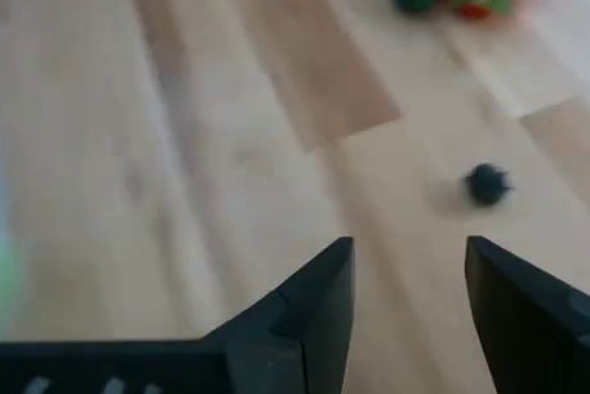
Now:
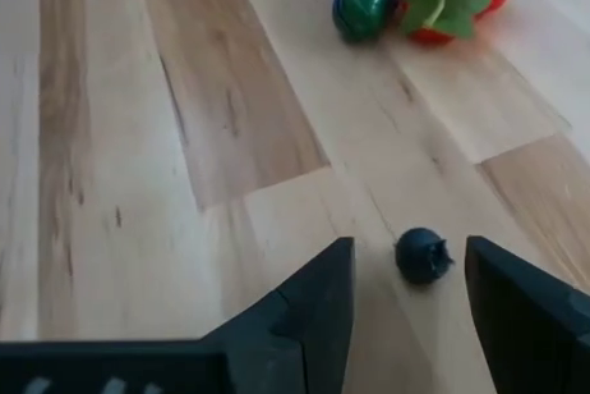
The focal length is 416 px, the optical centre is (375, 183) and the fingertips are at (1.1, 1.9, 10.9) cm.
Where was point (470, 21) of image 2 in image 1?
out of view
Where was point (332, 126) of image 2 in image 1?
[400, 85]
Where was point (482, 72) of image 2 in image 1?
[515, 41]
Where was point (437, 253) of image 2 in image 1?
[498, 183]
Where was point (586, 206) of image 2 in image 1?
out of view
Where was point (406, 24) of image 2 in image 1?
[455, 0]
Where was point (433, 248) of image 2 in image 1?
[496, 178]
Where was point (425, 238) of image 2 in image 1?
[490, 172]
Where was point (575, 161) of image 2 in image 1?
out of view
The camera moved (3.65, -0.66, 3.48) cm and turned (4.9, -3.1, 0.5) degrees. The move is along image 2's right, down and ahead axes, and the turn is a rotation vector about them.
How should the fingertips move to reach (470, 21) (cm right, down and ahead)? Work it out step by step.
In image 1: out of view, so can't triangulate
Depth by eye ≈ 16.2 cm
Right of the camera = (x - centre x) · depth / focal length = (470 - 375) · 16.2 / 416 = 3.7 cm
Down from the camera = (y - centre y) · depth / focal length = (21 - 183) · 16.2 / 416 = -6.3 cm
Offset = (right, down, depth) - fingertips = (3.7, -6.3, 16.2) - (1.1, 1.9, 10.9) = (2.6, -8.2, 5.3) cm
Between the fingers? no
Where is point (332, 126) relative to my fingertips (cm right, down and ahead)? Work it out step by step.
In image 1: (400, 85)
Lens distortion: small
With the camera's turn undone = (400, 85) rotated by (-4.9, 3.1, -0.5) degrees = (421, 121)
Parallax in x = 421 - 332 = 89 px
Pixels from centre = 421 - 375 = 46 px
Depth = (focal length · move right - pixels from centre · move ahead) / parallax = (416 · 3.65 - 46 · 3.48) / 89 = (1518.4 - 160.08) / 89 = 1358.32 / 89 = 15.3 cm
Right of the camera = (x - centre x) · depth / focal length = (332 - 375) · 15.3 / 416 = -1.6 cm
Down from the camera = (y - centre y) · depth / focal length = (126 - 183) · 15.3 / 416 = -2.1 cm
Offset = (right, down, depth) - fingertips = (-1.6, -2.1, 15.3) - (1.1, 1.9, 10.9) = (-2.7, -4.0, 4.4) cm
Between the fingers? no
